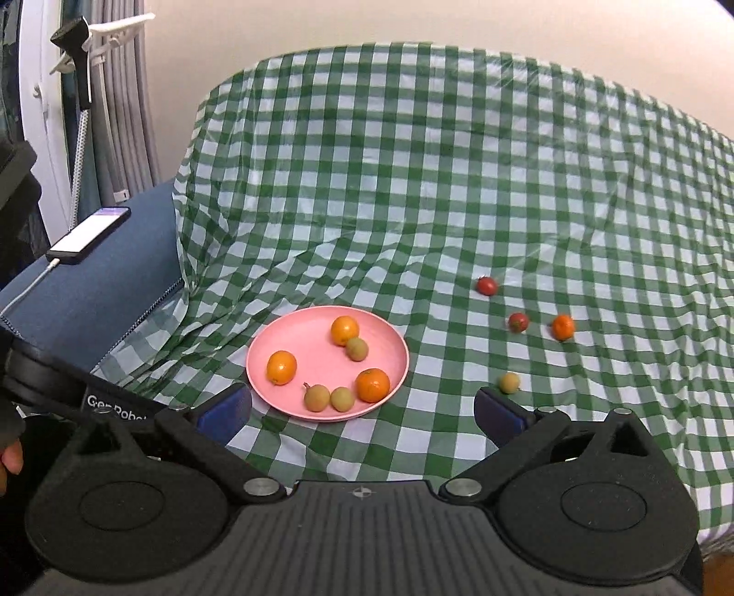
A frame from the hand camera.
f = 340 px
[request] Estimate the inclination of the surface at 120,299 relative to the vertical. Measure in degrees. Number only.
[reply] 6
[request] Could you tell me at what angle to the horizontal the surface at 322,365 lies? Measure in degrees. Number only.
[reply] 1
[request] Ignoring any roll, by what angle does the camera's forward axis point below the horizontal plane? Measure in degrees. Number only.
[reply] 36
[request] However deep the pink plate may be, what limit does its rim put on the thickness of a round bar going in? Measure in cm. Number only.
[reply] 18.8
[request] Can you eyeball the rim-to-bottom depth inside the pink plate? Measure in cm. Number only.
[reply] 1.9
